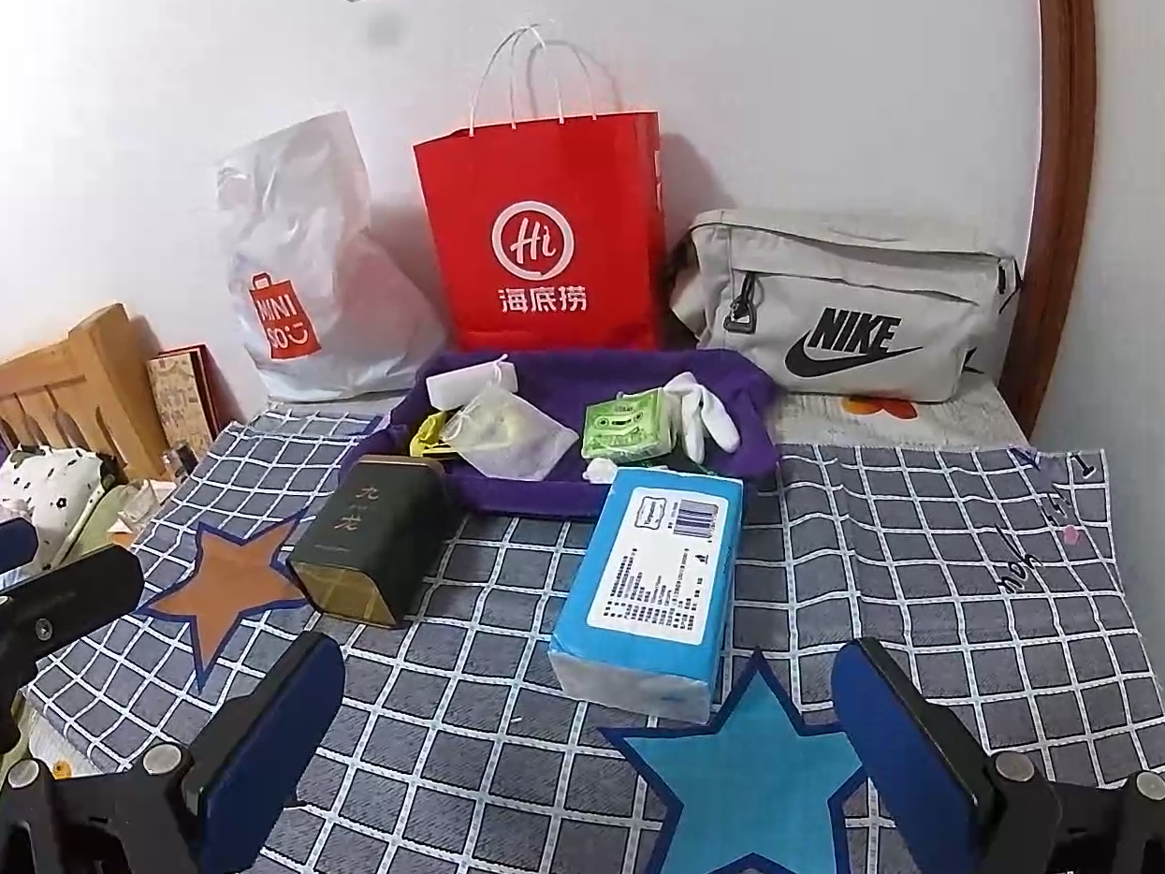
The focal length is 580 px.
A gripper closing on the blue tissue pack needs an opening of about 0.091 meters.
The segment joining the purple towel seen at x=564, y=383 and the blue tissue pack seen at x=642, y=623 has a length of 0.347 meters.
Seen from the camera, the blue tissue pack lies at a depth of 0.303 meters.
